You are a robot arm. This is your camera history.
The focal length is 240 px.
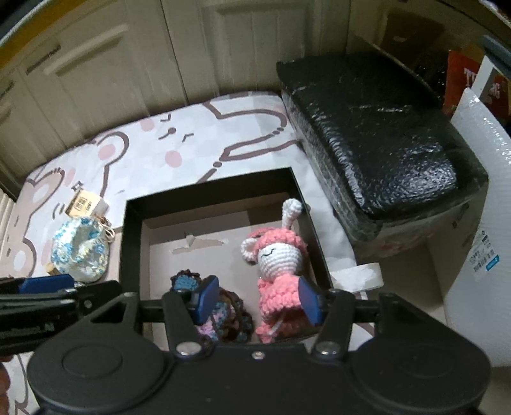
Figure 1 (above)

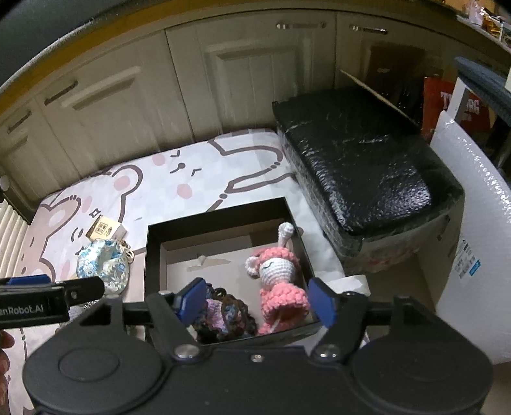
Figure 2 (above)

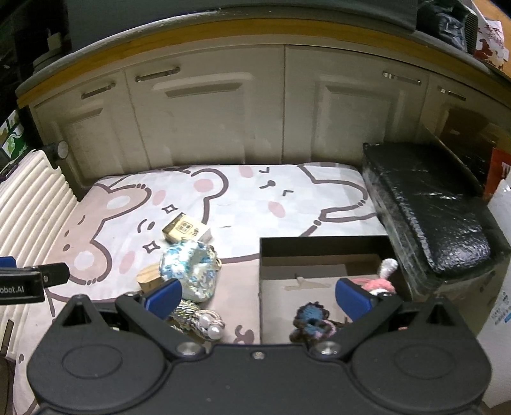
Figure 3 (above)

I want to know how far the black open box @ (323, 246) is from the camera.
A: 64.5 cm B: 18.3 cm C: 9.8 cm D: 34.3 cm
D
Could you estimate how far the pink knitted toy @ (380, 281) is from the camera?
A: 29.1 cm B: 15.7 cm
A
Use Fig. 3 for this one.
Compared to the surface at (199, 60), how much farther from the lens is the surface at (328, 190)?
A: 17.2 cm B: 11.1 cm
B
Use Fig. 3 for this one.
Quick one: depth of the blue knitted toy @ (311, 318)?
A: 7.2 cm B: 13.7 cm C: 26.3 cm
C
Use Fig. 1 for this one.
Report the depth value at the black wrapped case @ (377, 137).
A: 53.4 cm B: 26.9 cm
B
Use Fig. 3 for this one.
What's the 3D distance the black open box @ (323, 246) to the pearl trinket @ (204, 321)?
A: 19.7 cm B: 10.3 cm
A
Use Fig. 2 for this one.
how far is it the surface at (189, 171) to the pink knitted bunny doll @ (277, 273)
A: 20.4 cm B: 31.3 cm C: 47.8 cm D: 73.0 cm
B
